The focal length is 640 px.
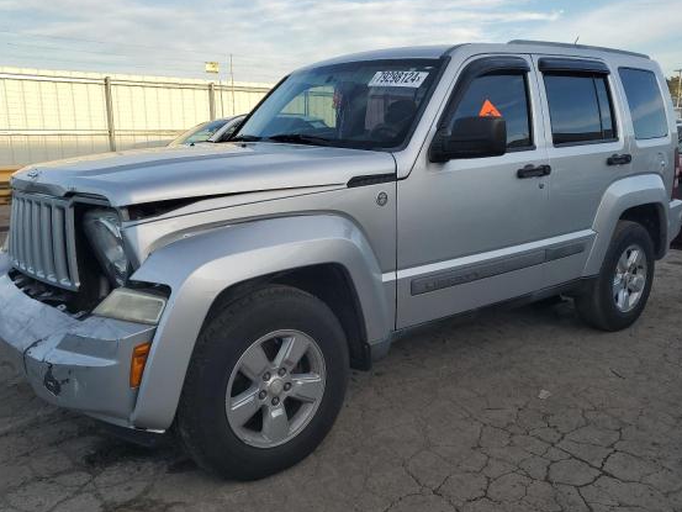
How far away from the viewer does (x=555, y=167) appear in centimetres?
393

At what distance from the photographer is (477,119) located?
3074 millimetres

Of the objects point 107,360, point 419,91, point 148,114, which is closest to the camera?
point 107,360

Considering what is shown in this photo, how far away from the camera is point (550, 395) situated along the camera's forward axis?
373cm

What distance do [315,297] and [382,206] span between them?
57 cm

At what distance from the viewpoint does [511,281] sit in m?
3.82

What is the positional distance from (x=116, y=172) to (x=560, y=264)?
2.81m

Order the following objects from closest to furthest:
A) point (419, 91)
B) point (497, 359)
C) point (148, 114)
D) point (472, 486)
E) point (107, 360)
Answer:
1. point (107, 360)
2. point (472, 486)
3. point (419, 91)
4. point (497, 359)
5. point (148, 114)

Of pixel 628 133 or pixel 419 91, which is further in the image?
pixel 628 133

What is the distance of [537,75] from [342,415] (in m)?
2.36

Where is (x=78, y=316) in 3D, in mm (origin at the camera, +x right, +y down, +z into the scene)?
(-1076, 248, 2629)

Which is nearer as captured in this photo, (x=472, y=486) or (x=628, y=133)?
(x=472, y=486)

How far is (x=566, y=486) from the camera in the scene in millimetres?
2784

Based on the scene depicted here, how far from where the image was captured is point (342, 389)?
9.77 ft

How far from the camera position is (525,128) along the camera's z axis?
3.84 metres

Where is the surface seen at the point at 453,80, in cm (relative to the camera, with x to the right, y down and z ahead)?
(60, -94, 342)

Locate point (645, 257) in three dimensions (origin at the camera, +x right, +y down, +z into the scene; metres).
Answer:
(2.36, 0.01, 4.89)

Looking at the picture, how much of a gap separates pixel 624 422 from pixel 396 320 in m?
1.37

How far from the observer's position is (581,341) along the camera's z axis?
4653 mm

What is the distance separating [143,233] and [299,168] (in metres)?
0.75

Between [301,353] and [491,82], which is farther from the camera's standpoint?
[491,82]

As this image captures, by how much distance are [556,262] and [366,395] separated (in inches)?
59.8

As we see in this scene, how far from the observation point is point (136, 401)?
7.86 feet
